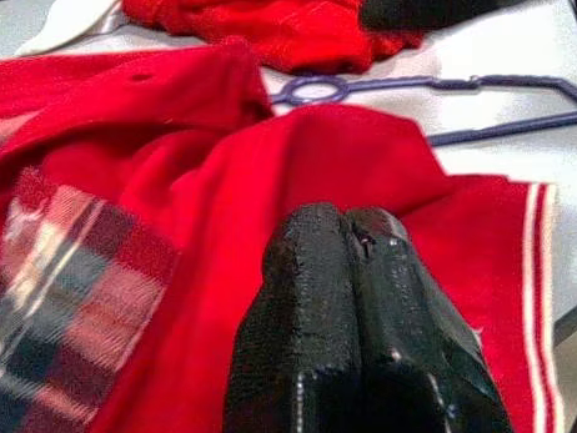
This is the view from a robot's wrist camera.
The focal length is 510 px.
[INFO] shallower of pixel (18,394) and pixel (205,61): pixel (18,394)
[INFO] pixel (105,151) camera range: 18.5 cm
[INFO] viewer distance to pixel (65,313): 13.7 cm
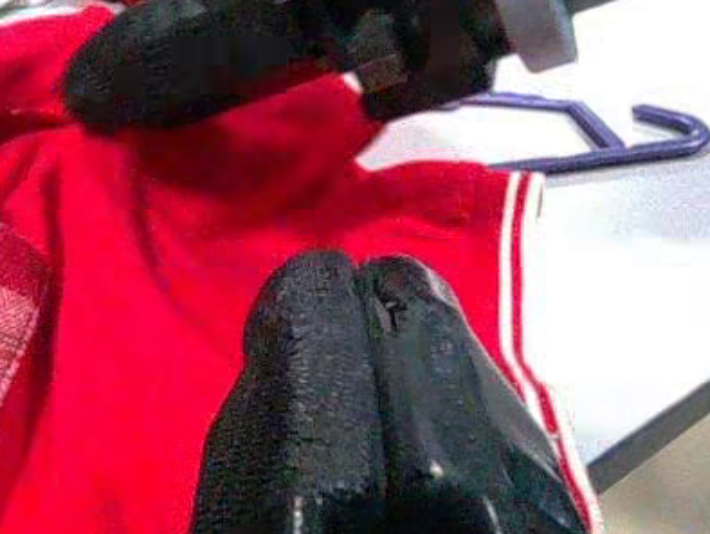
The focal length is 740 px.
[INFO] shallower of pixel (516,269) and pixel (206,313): pixel (206,313)
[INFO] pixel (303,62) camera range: 15.5 cm
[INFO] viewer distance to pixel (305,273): 8.2 cm
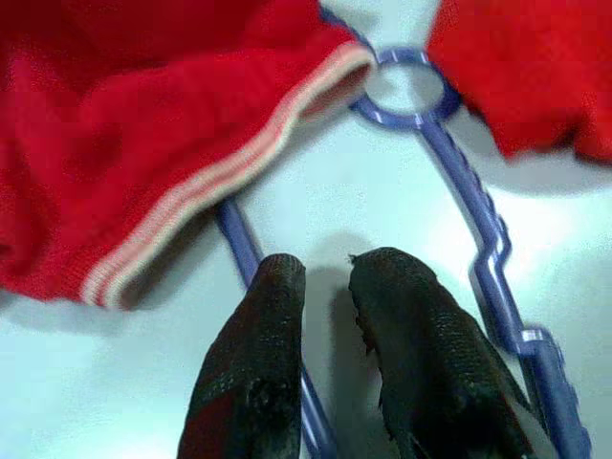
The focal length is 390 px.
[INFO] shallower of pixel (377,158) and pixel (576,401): pixel (576,401)
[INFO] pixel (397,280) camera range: 8.1 cm
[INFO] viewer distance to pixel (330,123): 14.9 cm
